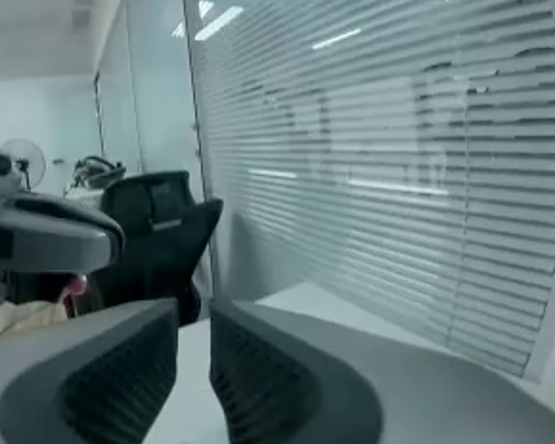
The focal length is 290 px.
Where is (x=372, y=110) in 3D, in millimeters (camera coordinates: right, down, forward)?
(196, -213, 560)

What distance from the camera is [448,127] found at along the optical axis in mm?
462

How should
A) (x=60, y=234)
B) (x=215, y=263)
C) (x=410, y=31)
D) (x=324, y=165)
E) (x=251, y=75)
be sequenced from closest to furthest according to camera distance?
(x=60, y=234) → (x=410, y=31) → (x=324, y=165) → (x=251, y=75) → (x=215, y=263)

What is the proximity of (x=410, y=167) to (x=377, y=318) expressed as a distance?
31.2cm

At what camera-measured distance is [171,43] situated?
116.2 centimetres

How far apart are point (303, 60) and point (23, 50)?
542.4cm

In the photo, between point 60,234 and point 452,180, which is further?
point 452,180

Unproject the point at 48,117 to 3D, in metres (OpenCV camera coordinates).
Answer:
(-3.761, -1.634, 3.618)

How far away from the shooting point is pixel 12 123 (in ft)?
10.75

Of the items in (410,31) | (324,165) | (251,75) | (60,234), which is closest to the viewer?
(60,234)

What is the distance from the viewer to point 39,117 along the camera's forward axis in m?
3.52

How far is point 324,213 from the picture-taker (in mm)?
736

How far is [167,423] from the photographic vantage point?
14.83 inches

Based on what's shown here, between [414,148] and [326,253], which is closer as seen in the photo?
[414,148]

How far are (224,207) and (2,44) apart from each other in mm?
5356

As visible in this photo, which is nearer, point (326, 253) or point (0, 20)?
point (326, 253)

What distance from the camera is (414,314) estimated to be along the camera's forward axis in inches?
23.60

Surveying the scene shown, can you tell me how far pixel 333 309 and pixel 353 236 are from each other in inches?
6.54

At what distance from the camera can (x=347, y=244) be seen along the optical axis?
2.304ft

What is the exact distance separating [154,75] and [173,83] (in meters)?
0.35

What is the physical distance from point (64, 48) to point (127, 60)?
3253 millimetres

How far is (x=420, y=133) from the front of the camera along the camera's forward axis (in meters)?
0.50

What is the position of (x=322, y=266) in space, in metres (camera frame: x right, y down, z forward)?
(0.117, 0.116, 0.785)
